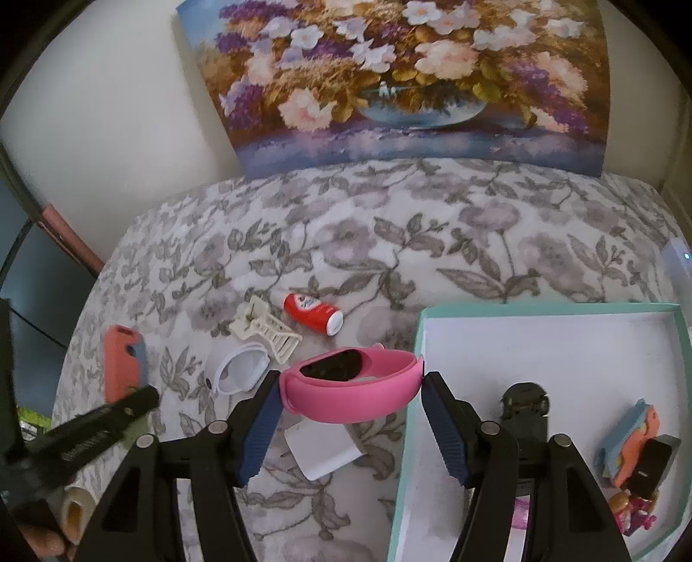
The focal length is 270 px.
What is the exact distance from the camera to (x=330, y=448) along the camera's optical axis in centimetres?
15.5

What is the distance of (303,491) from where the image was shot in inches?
6.51

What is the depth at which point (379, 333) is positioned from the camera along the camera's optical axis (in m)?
0.22

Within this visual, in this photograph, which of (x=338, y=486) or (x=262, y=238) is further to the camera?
(x=262, y=238)

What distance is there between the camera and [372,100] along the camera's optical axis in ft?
0.90

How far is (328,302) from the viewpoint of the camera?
9.54 inches

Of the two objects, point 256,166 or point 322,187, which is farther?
point 256,166

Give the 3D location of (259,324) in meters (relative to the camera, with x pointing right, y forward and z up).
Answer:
(-0.072, 0.202, -0.016)

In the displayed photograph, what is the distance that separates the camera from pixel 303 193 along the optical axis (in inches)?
13.62

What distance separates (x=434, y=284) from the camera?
22.3 cm

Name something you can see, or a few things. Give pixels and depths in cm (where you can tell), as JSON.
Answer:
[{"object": "flower painting", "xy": [402, 78]}, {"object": "pink wristband", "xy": [352, 389], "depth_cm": 9.4}, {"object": "red-and-white tube", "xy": [313, 312], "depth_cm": 21.8}, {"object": "teal-rimmed box", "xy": [685, 346]}, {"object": "small dark toy car", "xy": [523, 410], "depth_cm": 13.3}, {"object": "pale wall", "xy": [108, 129]}]

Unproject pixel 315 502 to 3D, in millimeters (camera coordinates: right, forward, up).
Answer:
(-27, 159, -149)

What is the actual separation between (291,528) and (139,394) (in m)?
0.15

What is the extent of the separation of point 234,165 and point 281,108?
8.60 inches

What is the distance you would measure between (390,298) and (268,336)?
10.8 cm

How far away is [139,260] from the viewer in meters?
0.42

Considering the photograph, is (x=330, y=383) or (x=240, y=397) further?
(x=240, y=397)

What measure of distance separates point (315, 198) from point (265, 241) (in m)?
0.09
